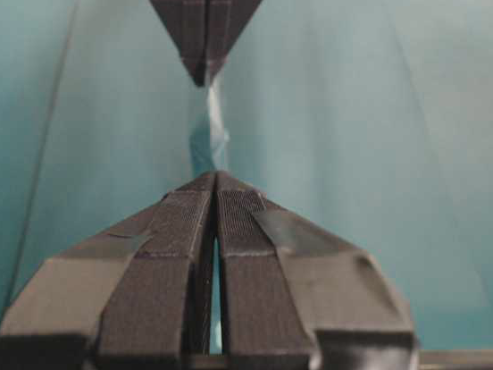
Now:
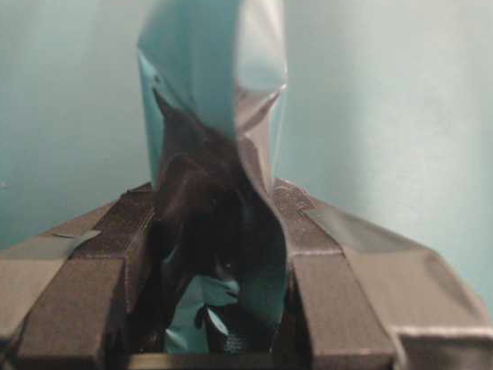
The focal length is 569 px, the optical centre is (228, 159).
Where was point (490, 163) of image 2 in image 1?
[319, 185]
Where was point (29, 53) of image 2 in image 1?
[139, 157]
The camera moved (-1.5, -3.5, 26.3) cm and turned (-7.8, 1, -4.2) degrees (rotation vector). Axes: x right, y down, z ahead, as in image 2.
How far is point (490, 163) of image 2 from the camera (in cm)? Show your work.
Same point in image 1: (319, 185)
Lens distortion: small
Corrected for the turn = (319, 185) rotated by (7.8, -1, 4.2) degrees = (310, 114)
Parallax in x = 310 - 490 = -180 px
Pixels from centre = 310 - 228 = 82 px
Depth = (focal length * move right - pixels from centre * move ahead) / parallax = (569 * (-1.5) - 82 * 26.3) / (-180) = (-853.5 - 2156.6) / (-180) = -3010.1 / (-180) = 16.7 cm
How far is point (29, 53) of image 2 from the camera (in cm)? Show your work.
Same point in image 1: (139, 157)
Lens distortion: small
Corrected for the turn = (139, 157) rotated by (7.8, -1, 4.2) degrees = (131, 72)
Parallax in x = 131 - 29 = 102 px
Pixels from centre = 131 - 228 = -97 px
Depth = (focal length * move right - pixels from centre * move ahead) / parallax = (569 * (-1.5) - (-97) * 26.3) / 102 = (-853.5 - (-2551.1)) / 102 = 1697.6 / 102 = 16.6 cm
